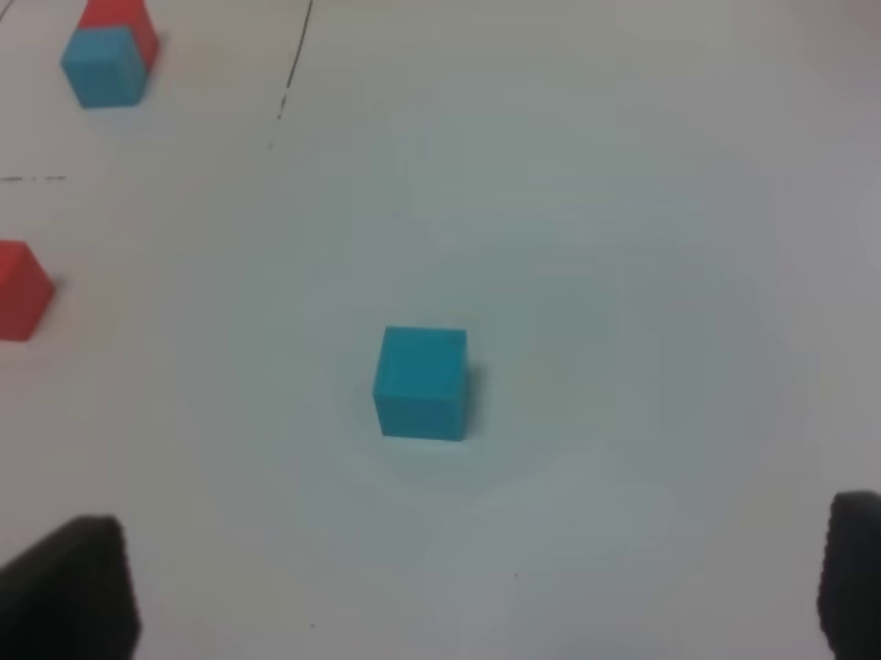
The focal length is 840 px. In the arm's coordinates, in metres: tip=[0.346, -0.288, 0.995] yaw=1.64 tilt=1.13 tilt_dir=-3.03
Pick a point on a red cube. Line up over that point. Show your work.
Red cube: pixel (21, 289)
Going straight down, the gripper lands: below the picture
Gap right in the picture ≈ -0.233 m
Gap up in the picture ≈ 0.265 m
Picture right, in the arm's axes = (cos(yaw), sin(yaw)) = (cos(1.64), sin(1.64)) = (-0.069, 0.998)
Picture up, in the arm's axes = (-sin(yaw), cos(yaw)) = (-0.998, -0.069)
Move = gap right * picture right + gap up * picture up = -0.233 * (-0.069, 0.998) + 0.265 * (-0.998, -0.069) = (-0.248, -0.251) m
Target = tip + move = (0.346, -0.288) + (-0.248, -0.251) = (0.098, -0.539) m
Distance to move = sqrt((-0.248)^2 + (-0.251)^2) = 0.353 m
Lined up to begin with (within 0.02 m)? 0.353 >= 0.02, so no
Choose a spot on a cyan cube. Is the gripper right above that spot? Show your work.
Cyan cube: pixel (423, 384)
Going straight down, the gripper lands: below the picture
Gap right in the picture ≈ -0.020 m
Gap up in the picture ≈ 0.181 m
Picture right, in the arm's axes = (cos(yaw), sin(yaw)) = (cos(1.64), sin(1.64)) = (-0.069, 0.998)
Picture up, in the arm's axes = (-sin(yaw), cos(yaw)) = (-0.998, -0.069)
Move = gap right * picture right + gap up * picture up = -0.020 * (-0.069, 0.998) + 0.181 * (-0.998, -0.069) = (-0.179, -0.032) m
Target = tip + move = (0.346, -0.288) + (-0.179, -0.032) = (0.167, -0.320) m
Distance to move = sqrt((-0.179)^2 + (-0.032)^2) = 0.182 m
Lined up (within 0.02 m)? 0.182 >= 0.02, so no
